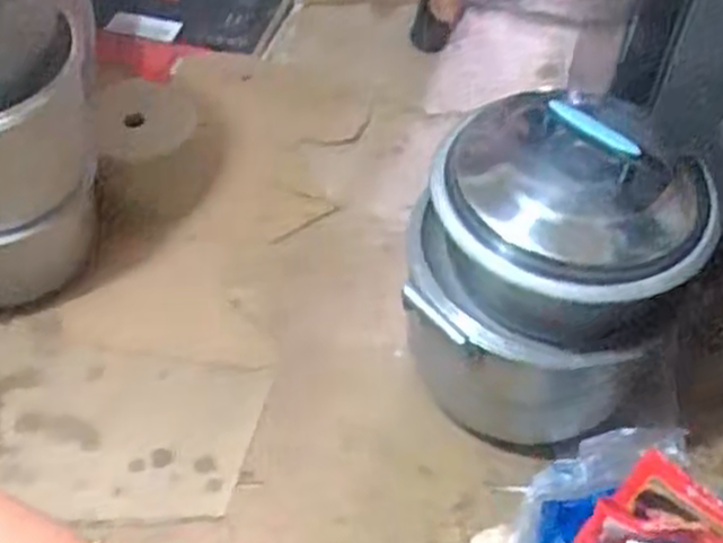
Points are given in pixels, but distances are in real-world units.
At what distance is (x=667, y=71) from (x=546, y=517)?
0.69 m

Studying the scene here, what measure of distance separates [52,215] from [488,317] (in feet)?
2.20

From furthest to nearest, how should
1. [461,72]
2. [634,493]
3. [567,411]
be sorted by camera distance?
[461,72], [567,411], [634,493]

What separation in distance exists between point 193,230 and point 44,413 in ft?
1.68

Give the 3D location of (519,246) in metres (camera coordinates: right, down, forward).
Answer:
(0.208, -0.033, 1.165)

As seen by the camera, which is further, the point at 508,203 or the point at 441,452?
the point at 441,452

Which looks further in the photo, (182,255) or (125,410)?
(182,255)

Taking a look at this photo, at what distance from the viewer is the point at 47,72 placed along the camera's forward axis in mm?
1209

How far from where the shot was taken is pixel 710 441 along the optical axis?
1455 mm

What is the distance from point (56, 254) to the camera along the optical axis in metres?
1.36

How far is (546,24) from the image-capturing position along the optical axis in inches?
86.74

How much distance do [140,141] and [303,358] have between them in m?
0.50

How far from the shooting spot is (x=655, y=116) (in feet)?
4.51

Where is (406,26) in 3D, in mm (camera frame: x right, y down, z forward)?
(110, -598, 2157)

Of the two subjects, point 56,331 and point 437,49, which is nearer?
point 56,331

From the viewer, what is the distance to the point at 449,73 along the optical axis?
6.765 feet

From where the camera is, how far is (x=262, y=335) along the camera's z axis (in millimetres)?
1551

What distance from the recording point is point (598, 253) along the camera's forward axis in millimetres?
1197

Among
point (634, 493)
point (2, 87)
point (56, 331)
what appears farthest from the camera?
point (56, 331)

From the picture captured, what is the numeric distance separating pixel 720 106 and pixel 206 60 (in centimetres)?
117.4

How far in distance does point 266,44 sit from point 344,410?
986mm

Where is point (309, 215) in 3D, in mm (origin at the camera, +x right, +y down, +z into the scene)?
(-103, -112, 1752)

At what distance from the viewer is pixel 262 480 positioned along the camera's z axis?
1.39m
